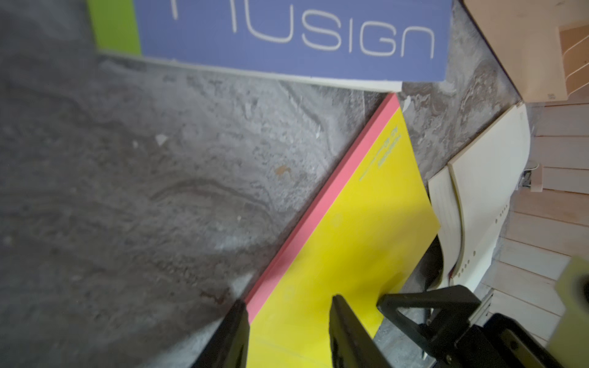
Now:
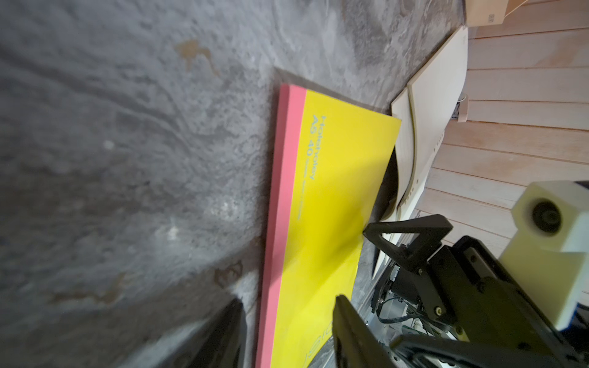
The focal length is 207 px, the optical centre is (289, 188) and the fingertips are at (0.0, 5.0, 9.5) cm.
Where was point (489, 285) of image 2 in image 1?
out of view
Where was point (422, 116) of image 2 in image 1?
[469, 189]
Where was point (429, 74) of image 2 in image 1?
[474, 152]
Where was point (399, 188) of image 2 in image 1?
[445, 258]
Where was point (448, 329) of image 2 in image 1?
out of view
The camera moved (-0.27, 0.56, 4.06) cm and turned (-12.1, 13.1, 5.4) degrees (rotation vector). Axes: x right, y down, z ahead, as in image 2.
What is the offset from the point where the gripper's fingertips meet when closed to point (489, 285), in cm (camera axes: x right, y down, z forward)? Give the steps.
Match in image 1: out of view, so can't triangulate
Estimated depth ≈ 15.3 cm
Right of the camera ≈ 14.9 cm
Down from the camera ≈ 6.8 cm
From the fingertips = (right, down, depth) − fingertips = (14.9, 6.8, 15.3) − (0.0, 5.0, 9.5) = (14.9, 1.8, 5.8) cm
Would closing now pinch that exact spot? no
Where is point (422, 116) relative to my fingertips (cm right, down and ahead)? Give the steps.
Match in image 1: (469, 189)
Lens distortion: small
Without the rotation = (469, 189) rotated by (12.1, -13.1, -5.4) degrees = (400, 135)
Disparity in x = 400 − 422 = -22 px
Pixels from centre = 400 − 289 = 111 px
Depth = (focal length × move right − pixels from centre × move ahead) / disparity = (207 × (-0.27) − 111 × 4.06) / (-22) = (-55.89 − 450.66) / (-22) = -506.55 / (-22) = 23.0 cm
Right of the camera ≈ 14.9 cm
Down from the camera ≈ -7.5 cm
From the fingertips = (right, down, depth) − fingertips = (14.9, -7.5, 23.0) − (0.0, 5.0, 9.5) = (14.9, -12.5, 13.5) cm
Would closing now pinch that exact spot? no
